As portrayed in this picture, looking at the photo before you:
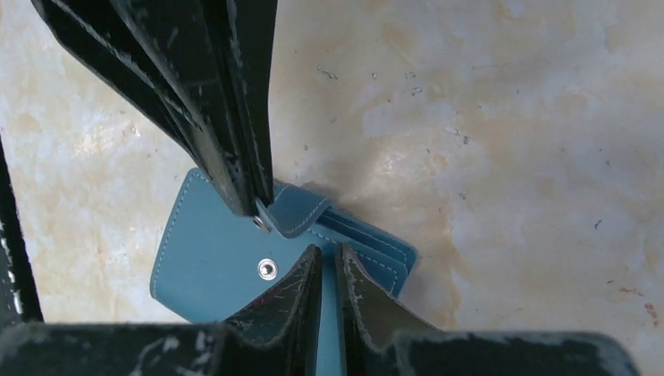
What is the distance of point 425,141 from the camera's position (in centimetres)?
15.7

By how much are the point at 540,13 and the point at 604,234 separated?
8.4cm

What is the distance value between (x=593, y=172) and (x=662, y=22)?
0.175 ft

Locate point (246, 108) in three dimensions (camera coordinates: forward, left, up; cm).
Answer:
(10.1, 2.2, 2.1)

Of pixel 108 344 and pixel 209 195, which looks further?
pixel 209 195

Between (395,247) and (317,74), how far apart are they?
0.08 m

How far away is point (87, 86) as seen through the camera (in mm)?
227

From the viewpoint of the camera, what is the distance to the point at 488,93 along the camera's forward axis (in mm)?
148

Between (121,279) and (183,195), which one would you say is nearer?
(183,195)

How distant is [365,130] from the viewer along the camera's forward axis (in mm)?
167

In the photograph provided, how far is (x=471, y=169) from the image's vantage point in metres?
0.15

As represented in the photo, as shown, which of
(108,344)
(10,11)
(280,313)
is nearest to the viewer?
(108,344)

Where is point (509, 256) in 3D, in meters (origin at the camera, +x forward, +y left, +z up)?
(0.147, -0.069, -0.027)

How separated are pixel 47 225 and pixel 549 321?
11.10 inches

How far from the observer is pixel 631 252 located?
0.13 metres

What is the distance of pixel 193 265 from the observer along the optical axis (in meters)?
0.17

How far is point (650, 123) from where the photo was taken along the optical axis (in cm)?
13.0

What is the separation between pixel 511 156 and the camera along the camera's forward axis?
14.6 centimetres

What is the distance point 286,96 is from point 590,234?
0.14 m

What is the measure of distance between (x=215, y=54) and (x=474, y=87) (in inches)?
4.05

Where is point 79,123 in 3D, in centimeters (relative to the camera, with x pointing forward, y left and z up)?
(23.1, 15.0, 3.8)

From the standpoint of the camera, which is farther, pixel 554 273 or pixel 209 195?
pixel 209 195

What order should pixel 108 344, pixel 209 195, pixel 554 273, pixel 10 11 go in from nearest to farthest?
pixel 108 344, pixel 554 273, pixel 209 195, pixel 10 11
